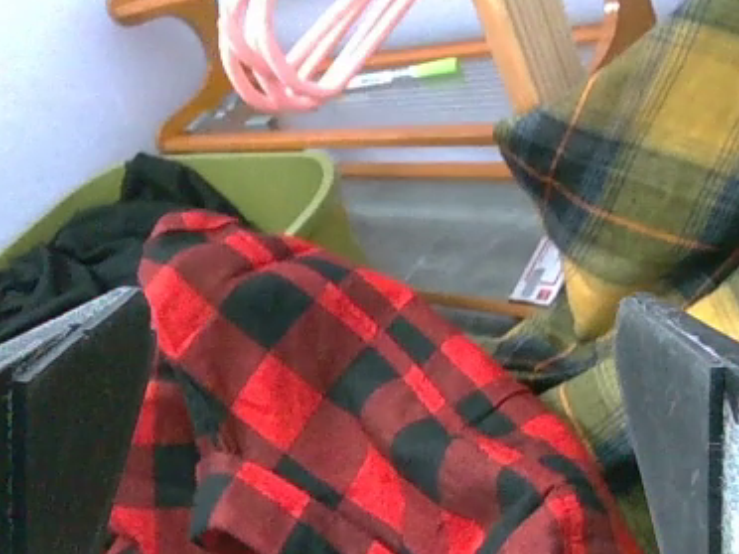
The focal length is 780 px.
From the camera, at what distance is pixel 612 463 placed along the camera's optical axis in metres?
0.36

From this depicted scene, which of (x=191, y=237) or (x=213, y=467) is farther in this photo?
(x=191, y=237)

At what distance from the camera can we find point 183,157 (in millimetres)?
733

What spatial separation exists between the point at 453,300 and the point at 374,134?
0.495 ft

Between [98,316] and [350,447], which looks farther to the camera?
[350,447]

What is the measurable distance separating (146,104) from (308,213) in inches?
16.07

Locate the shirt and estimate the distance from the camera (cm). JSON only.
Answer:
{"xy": [358, 495], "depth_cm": 42.3}

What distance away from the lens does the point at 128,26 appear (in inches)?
32.62

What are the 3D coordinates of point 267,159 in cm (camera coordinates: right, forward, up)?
(-8.4, 64.4, 9.7)

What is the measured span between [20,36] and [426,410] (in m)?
0.60

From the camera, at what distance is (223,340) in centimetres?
43.9

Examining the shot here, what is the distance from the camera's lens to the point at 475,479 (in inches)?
12.95

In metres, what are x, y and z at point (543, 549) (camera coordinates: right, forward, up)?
(0.059, 0.269, -0.092)

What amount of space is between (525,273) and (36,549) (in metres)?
0.53

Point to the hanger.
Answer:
(370, 12)

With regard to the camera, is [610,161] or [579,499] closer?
[579,499]

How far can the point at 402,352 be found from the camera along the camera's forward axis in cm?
42.9

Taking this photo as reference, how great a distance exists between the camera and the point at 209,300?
442 mm

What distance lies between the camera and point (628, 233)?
362mm
